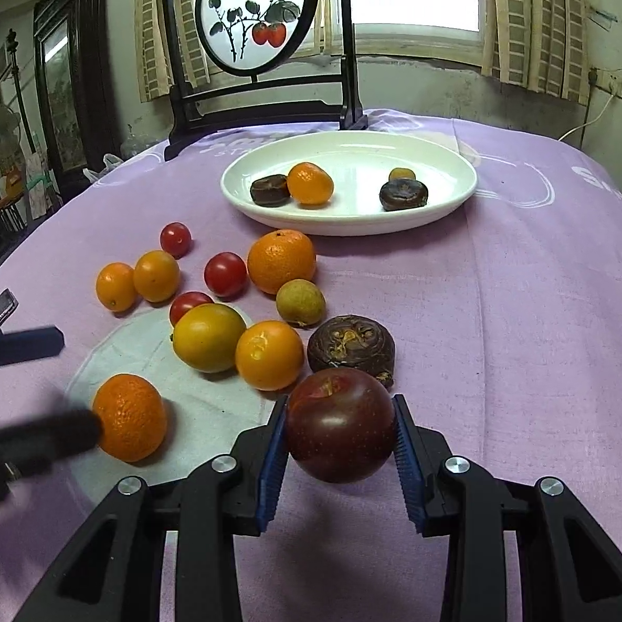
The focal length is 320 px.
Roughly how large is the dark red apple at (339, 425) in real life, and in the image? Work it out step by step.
Real size ≈ 3.4 cm
Edges: (286, 429), (395, 421)
Apparent size = √((395 − 286)² + (429 − 421)²) = 109 px
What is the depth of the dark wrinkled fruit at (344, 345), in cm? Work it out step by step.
Real size ≈ 4.3 cm
Edges: (310, 337), (394, 357)
Apparent size = √((394 − 310)² + (357 − 337)²) = 86 px
Distance = focal length × real size / apparent size = 320 × 4.3 / 86 = 16.0 cm
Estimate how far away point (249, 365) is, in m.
0.146
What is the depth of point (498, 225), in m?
0.257
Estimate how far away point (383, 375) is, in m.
0.150
